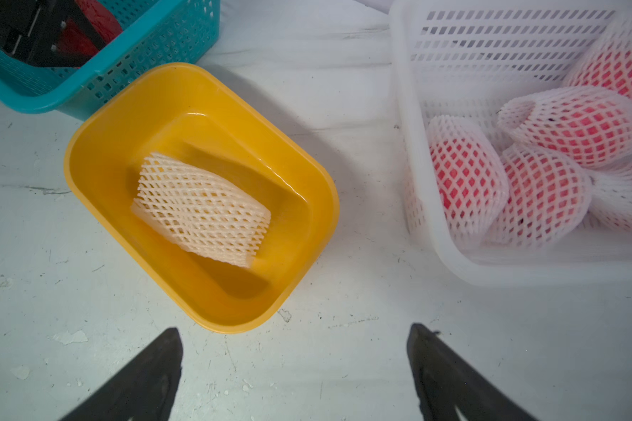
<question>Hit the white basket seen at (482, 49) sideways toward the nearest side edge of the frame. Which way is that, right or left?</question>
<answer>right</answer>
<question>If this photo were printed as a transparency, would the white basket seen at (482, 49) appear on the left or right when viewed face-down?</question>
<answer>left</answer>
